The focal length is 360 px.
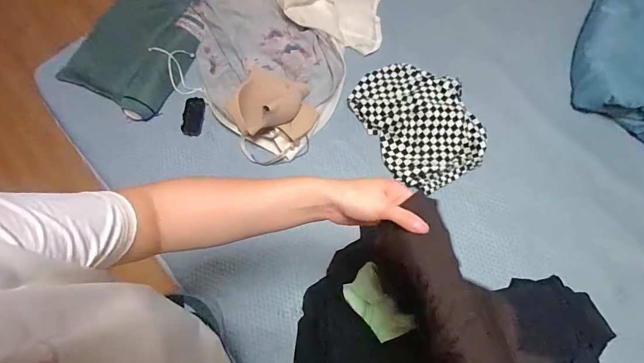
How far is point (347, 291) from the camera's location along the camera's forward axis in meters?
0.823

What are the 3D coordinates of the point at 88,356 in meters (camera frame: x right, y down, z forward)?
(-0.174, 0.130, 0.272)

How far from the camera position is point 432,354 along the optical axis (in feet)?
2.537

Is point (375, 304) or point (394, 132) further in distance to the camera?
point (394, 132)

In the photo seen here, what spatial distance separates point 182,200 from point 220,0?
2.827 feet

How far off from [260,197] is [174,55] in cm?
83.7

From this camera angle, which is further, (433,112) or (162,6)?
(162,6)

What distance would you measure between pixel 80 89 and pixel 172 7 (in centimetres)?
36.5

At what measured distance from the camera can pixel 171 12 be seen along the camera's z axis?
1.121 metres

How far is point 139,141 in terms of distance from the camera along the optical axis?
1.022 m

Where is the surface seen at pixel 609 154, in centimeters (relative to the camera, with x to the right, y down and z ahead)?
(106.7, -9.9, 130.6)

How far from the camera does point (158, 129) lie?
102.7cm

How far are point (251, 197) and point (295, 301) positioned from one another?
0.547 metres

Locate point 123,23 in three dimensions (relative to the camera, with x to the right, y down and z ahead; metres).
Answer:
(-0.594, -0.475, 1.098)

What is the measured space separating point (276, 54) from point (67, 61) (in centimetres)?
60.5

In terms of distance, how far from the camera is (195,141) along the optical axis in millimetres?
1024

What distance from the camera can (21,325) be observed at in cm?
23.8

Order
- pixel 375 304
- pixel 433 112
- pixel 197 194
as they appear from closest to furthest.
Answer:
pixel 197 194, pixel 375 304, pixel 433 112

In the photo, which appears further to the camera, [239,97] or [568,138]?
[568,138]

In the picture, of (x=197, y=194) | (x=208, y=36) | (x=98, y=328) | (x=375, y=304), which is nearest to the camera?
(x=98, y=328)

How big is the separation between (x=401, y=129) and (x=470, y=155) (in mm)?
205

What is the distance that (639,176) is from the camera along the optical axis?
122.4 cm

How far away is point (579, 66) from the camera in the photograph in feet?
3.428
